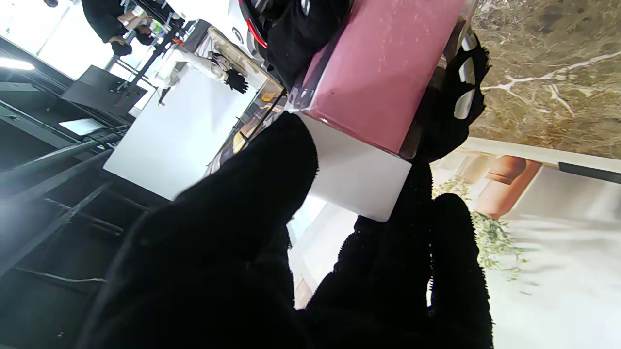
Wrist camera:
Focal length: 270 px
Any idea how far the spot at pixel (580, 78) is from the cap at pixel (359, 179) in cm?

Estimated: 38.7 cm.

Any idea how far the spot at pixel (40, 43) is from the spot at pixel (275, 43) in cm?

Estimated: 494.9 cm.

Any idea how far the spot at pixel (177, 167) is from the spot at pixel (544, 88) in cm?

Estimated: 376.3 cm.

